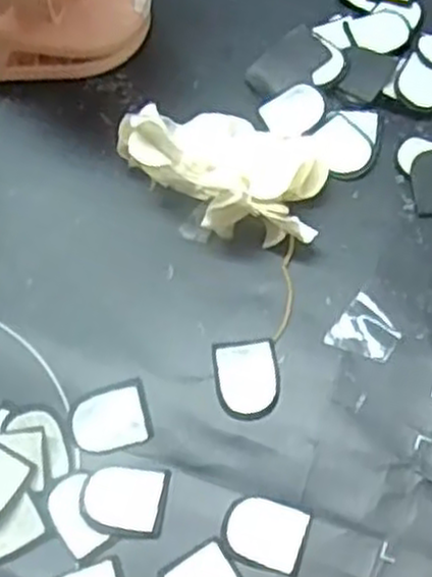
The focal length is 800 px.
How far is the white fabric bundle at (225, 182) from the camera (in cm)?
36.7
